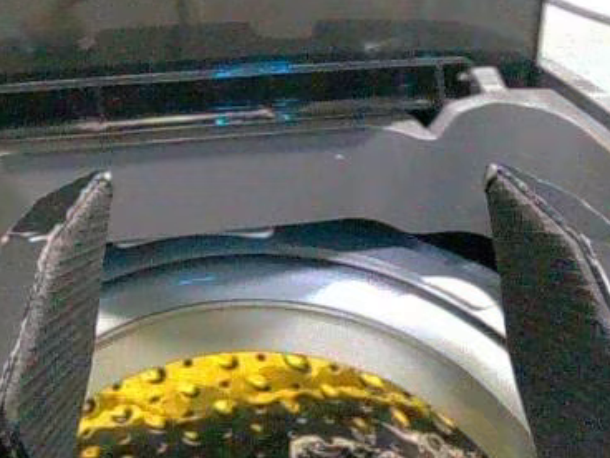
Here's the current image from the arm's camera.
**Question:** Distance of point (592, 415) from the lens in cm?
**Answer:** Roughly 8.0 centimeters

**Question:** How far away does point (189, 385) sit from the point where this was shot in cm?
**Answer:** Roughly 55.5 centimeters

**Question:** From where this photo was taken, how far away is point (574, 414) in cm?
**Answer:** Roughly 8.5 centimeters

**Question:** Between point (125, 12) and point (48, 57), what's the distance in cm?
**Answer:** Roughly 5.0 centimeters

